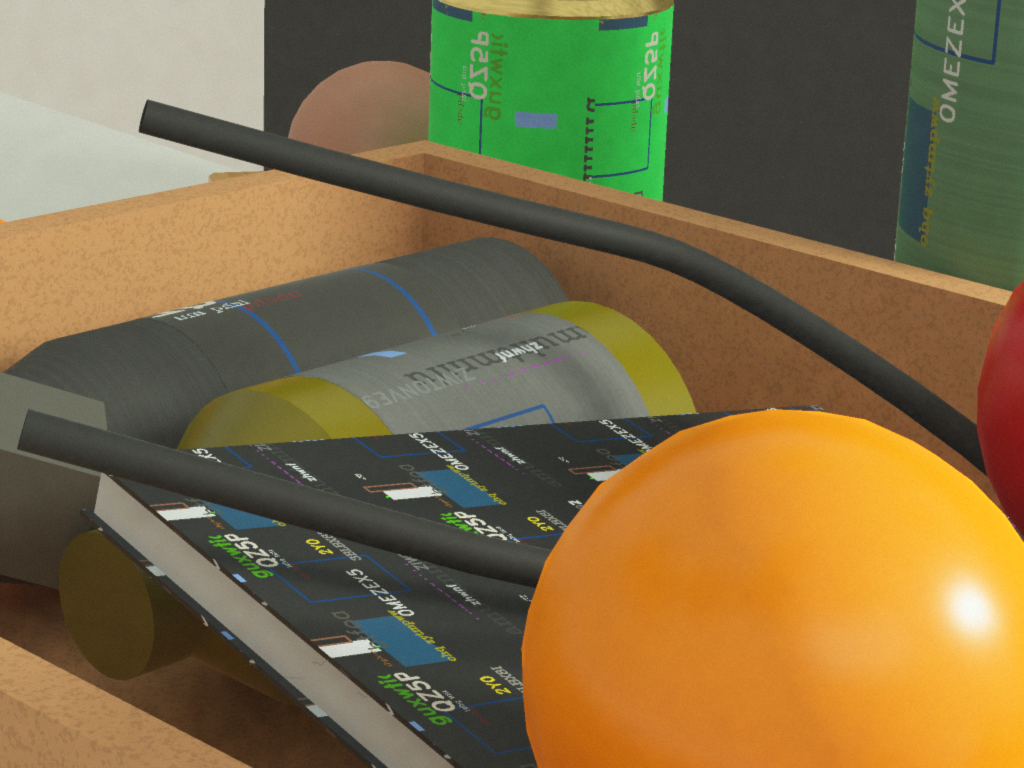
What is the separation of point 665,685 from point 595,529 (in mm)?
28

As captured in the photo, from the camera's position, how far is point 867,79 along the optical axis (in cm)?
294.2

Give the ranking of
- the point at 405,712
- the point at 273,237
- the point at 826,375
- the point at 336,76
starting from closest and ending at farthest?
1. the point at 405,712
2. the point at 826,375
3. the point at 273,237
4. the point at 336,76

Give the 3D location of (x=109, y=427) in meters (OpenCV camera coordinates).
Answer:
(-0.088, 0.010, 0.552)

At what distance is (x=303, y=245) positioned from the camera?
677 millimetres

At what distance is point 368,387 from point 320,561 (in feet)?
0.303

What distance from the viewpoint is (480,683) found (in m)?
0.404

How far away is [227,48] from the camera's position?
1857mm

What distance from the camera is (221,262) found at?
657mm

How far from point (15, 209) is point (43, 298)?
1.020 ft

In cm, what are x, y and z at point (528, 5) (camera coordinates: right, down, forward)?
(0.5, -11.1, 74.0)

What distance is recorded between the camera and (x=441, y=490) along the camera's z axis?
477 millimetres

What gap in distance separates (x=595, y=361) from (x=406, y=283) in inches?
3.33

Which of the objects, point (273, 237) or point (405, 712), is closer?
point (405, 712)

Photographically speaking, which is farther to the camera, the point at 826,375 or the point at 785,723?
the point at 826,375

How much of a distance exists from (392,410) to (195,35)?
4.456 ft

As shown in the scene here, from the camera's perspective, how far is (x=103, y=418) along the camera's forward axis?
1.673 feet

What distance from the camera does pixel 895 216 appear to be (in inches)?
117.24

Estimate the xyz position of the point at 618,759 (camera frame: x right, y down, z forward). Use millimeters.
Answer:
(14, 49, 330)

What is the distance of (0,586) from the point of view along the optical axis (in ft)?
1.920

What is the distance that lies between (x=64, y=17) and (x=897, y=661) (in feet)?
4.948

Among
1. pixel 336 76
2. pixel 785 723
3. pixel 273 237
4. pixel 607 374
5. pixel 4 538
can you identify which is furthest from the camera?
pixel 336 76
